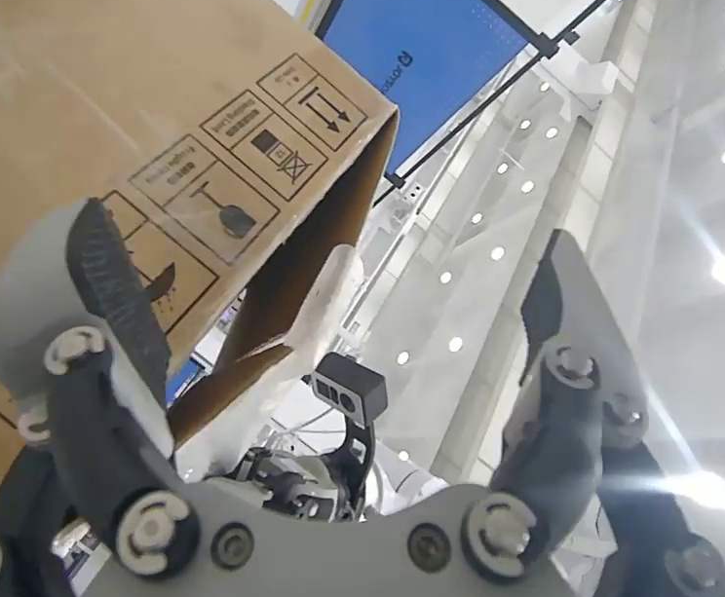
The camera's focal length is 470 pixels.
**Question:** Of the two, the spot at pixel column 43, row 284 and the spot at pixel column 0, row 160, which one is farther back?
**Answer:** spot at pixel column 0, row 160

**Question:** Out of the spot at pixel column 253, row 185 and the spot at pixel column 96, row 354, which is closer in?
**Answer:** spot at pixel column 96, row 354

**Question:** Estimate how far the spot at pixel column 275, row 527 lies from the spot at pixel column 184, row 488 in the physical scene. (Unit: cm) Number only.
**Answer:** 1.5

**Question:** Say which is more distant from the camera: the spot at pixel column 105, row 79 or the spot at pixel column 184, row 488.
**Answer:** spot at pixel column 105, row 79

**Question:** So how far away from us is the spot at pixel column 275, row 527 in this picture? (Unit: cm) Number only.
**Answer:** 6.7

